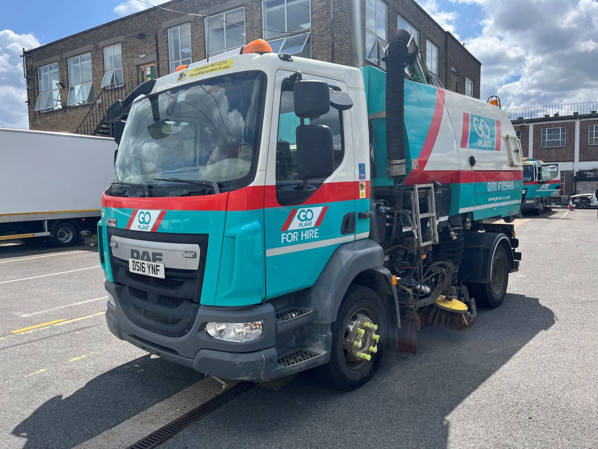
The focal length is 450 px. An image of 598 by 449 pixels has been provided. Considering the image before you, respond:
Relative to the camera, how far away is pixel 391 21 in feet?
52.9

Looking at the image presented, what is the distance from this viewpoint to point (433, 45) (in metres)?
20.2

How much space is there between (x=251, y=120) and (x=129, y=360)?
113 inches

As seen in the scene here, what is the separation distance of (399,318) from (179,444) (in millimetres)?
2210

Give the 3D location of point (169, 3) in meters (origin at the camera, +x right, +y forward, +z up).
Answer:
(-5.12, 17.86, 8.73)

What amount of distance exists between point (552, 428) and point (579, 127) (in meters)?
43.1

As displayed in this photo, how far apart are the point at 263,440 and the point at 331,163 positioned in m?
2.00

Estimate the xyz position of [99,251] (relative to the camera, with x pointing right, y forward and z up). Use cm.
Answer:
(-175, 395, -24)

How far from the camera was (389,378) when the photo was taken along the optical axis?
162 inches

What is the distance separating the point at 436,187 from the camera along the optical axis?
5109mm

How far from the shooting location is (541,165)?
25656 mm

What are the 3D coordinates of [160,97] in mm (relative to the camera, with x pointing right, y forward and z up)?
(-1168, 3795, 1065)

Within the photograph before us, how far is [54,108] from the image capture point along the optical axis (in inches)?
888

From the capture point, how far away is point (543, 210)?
28.5 meters

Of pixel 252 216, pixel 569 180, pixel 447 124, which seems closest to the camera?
pixel 252 216

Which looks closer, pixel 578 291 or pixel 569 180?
pixel 578 291

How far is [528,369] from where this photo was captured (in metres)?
4.30

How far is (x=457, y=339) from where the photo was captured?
5.18 metres

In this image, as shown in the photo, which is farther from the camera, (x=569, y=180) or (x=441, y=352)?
(x=569, y=180)

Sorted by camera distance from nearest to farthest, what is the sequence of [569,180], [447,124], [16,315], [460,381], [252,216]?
[252,216] < [460,381] < [447,124] < [16,315] < [569,180]

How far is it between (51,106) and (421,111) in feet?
76.4

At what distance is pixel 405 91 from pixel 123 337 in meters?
3.48

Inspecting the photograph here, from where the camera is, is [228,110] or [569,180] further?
[569,180]
